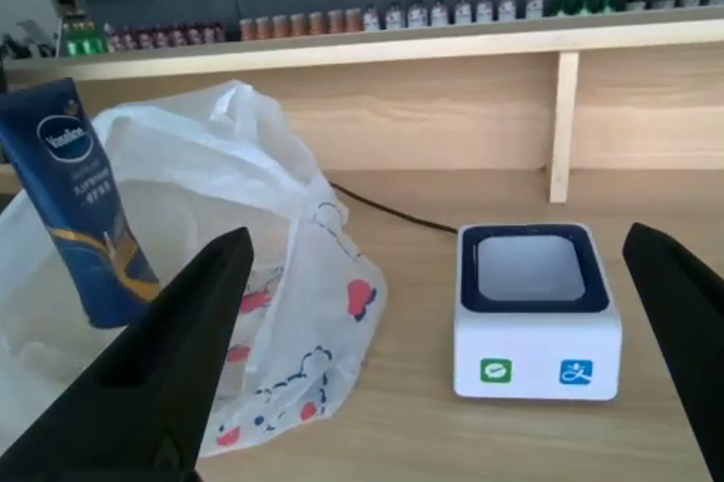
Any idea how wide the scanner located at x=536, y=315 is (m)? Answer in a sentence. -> I'd estimate 0.09 meters.
